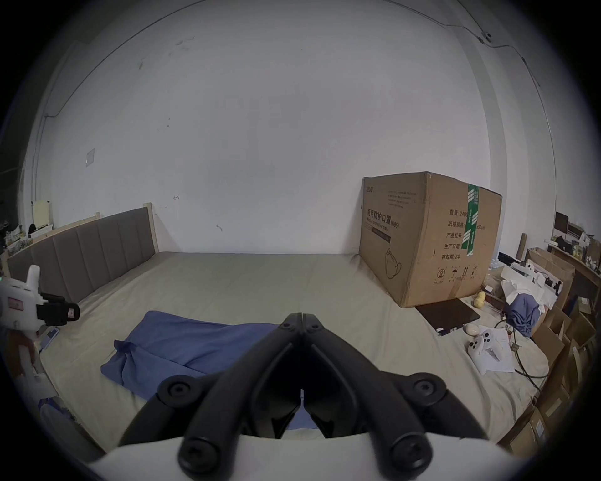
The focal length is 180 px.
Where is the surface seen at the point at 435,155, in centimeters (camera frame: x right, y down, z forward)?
(97.8, -61.8, 95.0)

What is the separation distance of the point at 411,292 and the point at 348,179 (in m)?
0.745

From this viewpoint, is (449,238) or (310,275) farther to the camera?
(310,275)

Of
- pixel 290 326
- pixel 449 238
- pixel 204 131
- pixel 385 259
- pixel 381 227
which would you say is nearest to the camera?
pixel 290 326

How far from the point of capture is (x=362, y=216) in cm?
107.5

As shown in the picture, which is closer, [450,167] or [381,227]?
[381,227]

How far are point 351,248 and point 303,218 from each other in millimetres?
379

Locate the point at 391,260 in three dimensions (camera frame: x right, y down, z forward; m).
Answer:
(0.390, 0.082, 0.696)

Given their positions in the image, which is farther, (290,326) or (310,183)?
(310,183)

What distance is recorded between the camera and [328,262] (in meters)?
0.999

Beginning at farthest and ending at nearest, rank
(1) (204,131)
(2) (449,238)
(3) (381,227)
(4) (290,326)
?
(1) (204,131) > (3) (381,227) > (2) (449,238) > (4) (290,326)

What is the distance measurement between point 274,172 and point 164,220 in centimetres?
88.5

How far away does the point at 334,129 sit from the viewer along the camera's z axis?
0.934m

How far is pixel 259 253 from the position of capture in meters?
1.110

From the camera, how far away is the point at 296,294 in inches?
26.69

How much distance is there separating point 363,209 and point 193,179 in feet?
3.682

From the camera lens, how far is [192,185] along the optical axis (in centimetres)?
101.2

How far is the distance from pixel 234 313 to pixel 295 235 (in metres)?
0.669

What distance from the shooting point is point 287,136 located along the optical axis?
94.7cm

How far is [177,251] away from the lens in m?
1.135

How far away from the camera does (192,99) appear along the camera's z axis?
32.52 inches

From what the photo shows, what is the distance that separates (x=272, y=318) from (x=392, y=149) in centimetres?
116.7

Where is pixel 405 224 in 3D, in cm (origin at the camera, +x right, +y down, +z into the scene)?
(39.1, -5.9, 58.5)
